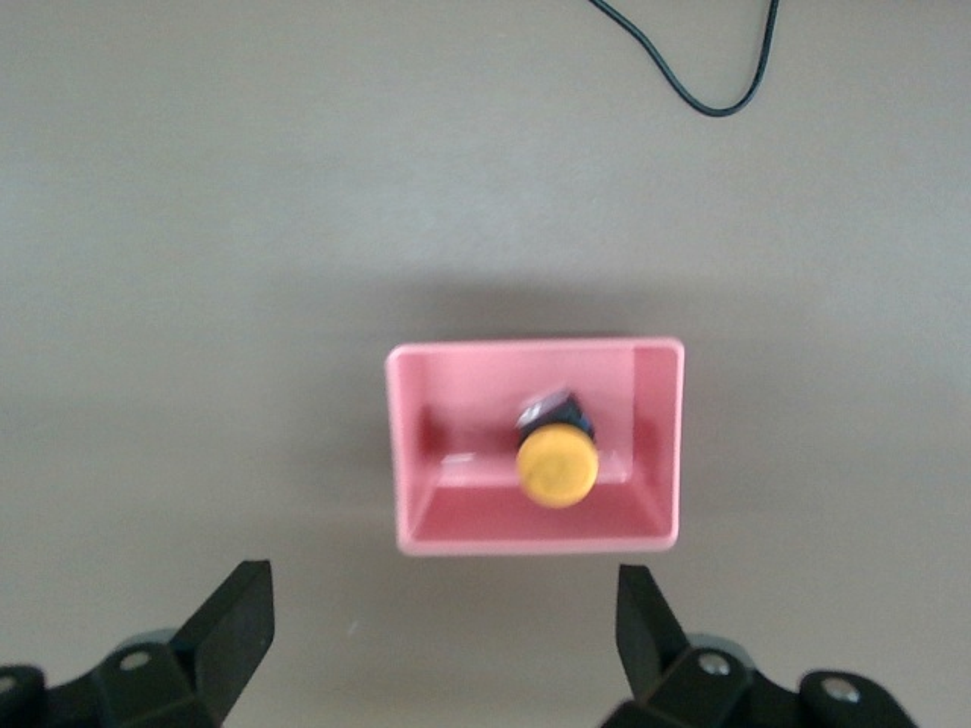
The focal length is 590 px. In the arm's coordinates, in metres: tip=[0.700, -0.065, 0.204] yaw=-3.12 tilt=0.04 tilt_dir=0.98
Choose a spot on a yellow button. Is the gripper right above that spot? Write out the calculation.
Yellow button: pixel (557, 455)
Where the gripper would land: (477, 412)
Error right in the picture ~ 0.042 m
Error up in the picture ~ -0.003 m
Picture right, in the arm's axes = (cos(yaw), sin(yaw)) = (cos(-3.12), sin(-3.12)) = (-1.000, -0.022)
Picture up, in the arm's axes = (-sin(yaw), cos(yaw)) = (0.022, -1.000)
Move = error right * picture right + error up * picture up = 0.042 * (-1.000, -0.022) + (-0.003) * (0.022, -1.000) = (-0.042, 0.002) m
Goal = tip + move = (0.700, -0.065) + (-0.042, 0.002) = (0.658, -0.063) m
Length of the move = sqrt((-0.042)**2 + 0.002**2) = 0.042 m
Lined up (within 0.02 m)? 0.042 >= 0.02, so no
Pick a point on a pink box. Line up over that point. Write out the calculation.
Pink box: pixel (460, 395)
Where the gripper would land: (477, 412)
Error right in the picture ~ -0.011 m
Error up in the picture ~ 0.011 m
Picture right, in the arm's axes = (cos(yaw), sin(yaw)) = (cos(-3.12), sin(-3.12)) = (-1.000, -0.022)
Picture up, in the arm's axes = (-sin(yaw), cos(yaw)) = (0.022, -1.000)
Move = error right * picture right + error up * picture up = -0.011 * (-1.000, -0.022) + 0.011 * (0.022, -1.000) = (0.011, -0.011) m
Goal = tip + move = (0.700, -0.065) + (0.011, -0.011) = (0.711, -0.076) m
Length of the move = sqrt(0.011**2 + (-0.011)**2) = 0.016 m
Lined up before moving (within 0.02 m)? 0.016 < 0.02, so yes
